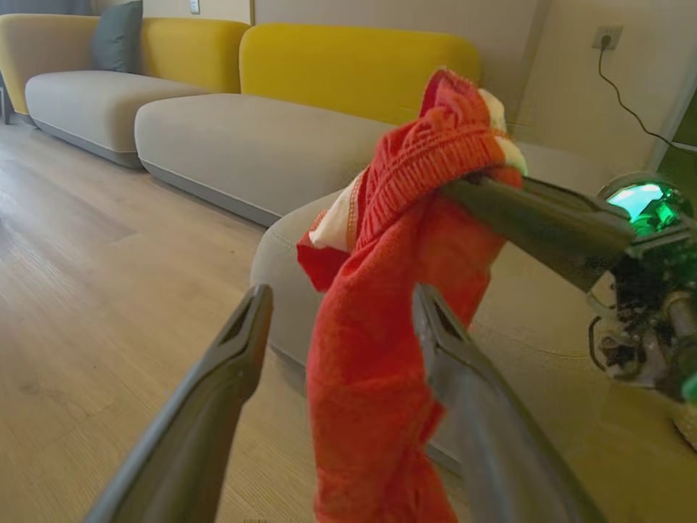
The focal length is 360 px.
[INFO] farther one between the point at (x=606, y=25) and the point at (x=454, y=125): point at (x=606, y=25)
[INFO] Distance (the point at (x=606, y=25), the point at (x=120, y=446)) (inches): 81
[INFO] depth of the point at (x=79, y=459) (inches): 23
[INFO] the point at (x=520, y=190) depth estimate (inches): 5
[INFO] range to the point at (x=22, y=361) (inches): 29
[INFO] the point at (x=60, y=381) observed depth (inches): 28
